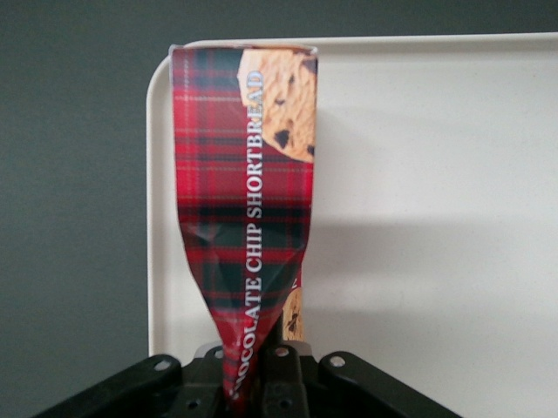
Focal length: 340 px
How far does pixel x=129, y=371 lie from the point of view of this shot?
10.6 cm from the camera.
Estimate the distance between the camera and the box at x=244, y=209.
Maybe 8.8 cm.
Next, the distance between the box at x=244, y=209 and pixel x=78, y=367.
Estimated: 22.2 cm.
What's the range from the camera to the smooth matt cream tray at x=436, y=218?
Depth: 20.6 cm.
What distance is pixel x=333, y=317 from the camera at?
Maybe 21.5 cm.
